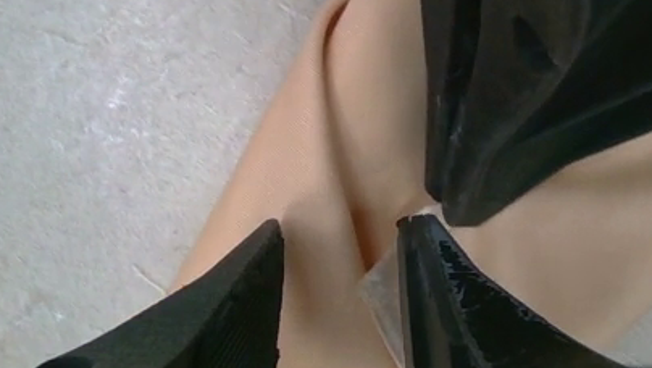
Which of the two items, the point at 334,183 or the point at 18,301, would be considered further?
the point at 18,301

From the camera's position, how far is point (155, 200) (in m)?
0.183

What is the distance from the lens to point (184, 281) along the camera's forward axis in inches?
7.30

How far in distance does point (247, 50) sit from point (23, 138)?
0.063 meters

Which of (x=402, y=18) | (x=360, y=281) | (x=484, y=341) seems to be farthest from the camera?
(x=360, y=281)

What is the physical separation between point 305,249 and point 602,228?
0.070 metres

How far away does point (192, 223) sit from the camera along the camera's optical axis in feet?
0.602

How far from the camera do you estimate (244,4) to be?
0.163m

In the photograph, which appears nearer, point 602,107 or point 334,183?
point 602,107

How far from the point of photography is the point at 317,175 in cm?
16.4

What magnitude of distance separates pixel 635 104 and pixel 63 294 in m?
0.152

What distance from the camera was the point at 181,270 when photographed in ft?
0.613

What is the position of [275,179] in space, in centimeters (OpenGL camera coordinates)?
(-1.2, 0.1, -16.8)

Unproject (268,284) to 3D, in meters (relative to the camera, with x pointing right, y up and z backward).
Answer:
(-0.009, -0.016, -0.115)

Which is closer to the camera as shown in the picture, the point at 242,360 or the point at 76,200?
the point at 242,360

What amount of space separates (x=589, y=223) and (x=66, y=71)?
0.131 m

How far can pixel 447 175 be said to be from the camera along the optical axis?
0.145 metres

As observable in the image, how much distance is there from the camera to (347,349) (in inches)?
6.65

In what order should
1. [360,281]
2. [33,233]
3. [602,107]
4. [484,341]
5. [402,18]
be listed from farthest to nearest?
[33,233] → [360,281] → [402,18] → [602,107] → [484,341]

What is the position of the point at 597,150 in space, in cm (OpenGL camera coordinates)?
(5.5, 0.7, -13.7)

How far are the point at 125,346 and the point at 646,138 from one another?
0.113 metres

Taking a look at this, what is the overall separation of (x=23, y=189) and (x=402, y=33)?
10.8 cm

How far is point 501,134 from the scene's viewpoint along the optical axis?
0.375ft
